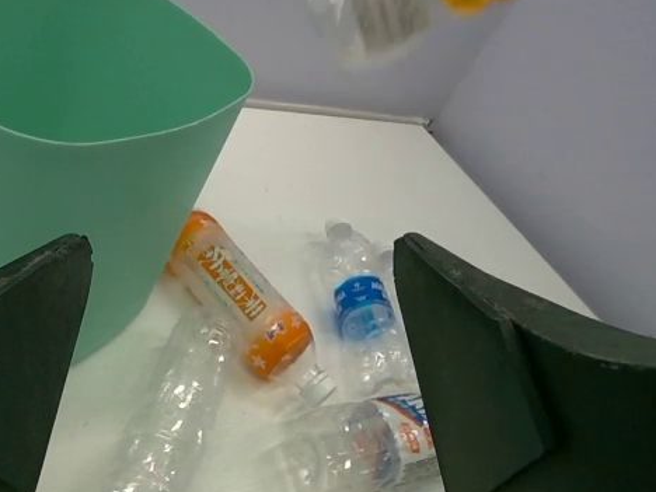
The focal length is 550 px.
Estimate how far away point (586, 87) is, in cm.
88.2
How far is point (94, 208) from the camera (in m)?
0.302
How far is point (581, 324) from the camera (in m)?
0.083
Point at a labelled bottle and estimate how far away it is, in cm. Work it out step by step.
Location: (161, 446)
Opposite edges: (141, 406), (205, 439)
Apparent size = √((205 − 141)² + (439 − 406)²) = 72 px
True size ≈ 5.4 cm
Distance = focal length × true size ÷ apparent size = 550 × 5.4 ÷ 72 = 41.2 cm
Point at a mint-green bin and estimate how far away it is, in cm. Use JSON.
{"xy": [45, 101], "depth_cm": 48.0}
